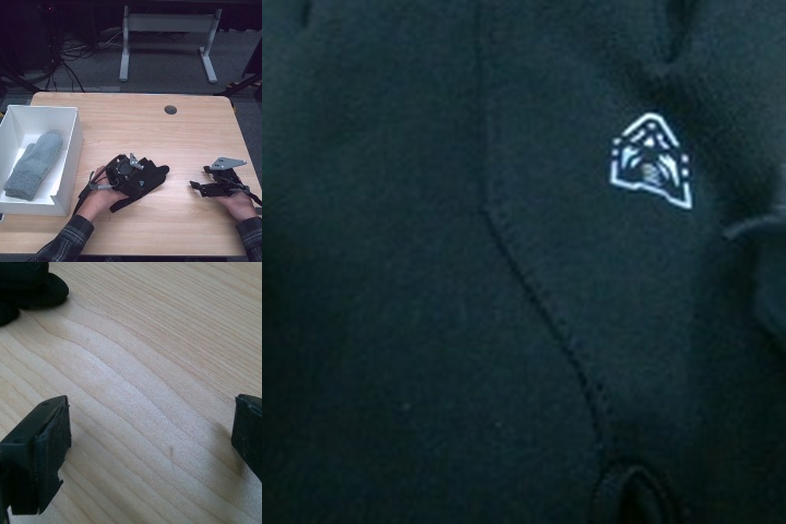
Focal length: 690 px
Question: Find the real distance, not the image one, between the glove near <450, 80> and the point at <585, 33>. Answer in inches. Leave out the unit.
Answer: 1.0

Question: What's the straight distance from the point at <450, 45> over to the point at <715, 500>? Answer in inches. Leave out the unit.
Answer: 3.3

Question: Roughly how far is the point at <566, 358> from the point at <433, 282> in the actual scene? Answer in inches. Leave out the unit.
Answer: 0.9

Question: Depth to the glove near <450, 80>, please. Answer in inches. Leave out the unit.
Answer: 4.4

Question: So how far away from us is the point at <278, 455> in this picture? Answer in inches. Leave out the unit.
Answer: 4.1

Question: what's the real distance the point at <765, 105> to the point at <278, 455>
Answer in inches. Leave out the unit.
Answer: 3.8

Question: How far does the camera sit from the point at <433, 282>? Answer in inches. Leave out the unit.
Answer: 4.3

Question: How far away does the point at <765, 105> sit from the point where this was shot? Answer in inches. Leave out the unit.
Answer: 4.5

